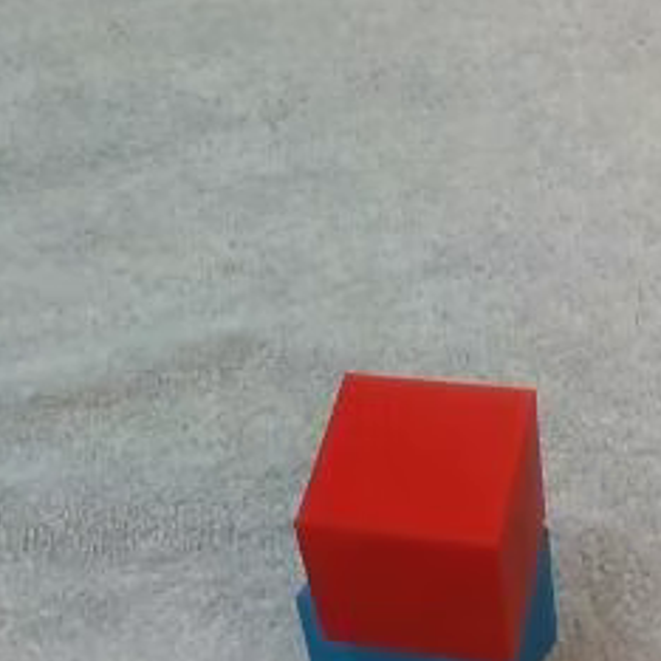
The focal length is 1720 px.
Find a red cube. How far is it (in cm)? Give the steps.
Location: (422, 509)
Edge pixels: (404, 650), (436, 381)
Apparent span = √((436 − 404)² + (650 − 381)²) = 271 px
Real span ≈ 5.4 cm
Depth = focal length × real span ÷ apparent span = 1720 × 5.4 ÷ 271 = 34.3 cm
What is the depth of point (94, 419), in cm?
46.2
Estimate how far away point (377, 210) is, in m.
0.50
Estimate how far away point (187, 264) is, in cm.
50.1
